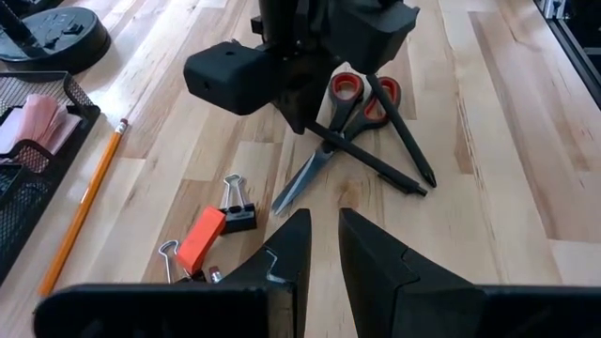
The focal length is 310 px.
If you listed the objects in the order a Hebrew reader scans a line, which comes last, the pencil at pixel [53, 272] or the scissors at pixel [370, 118]? the pencil
Is the pencil at pixel [53, 272] lost if only the left half of the frame is kept? no
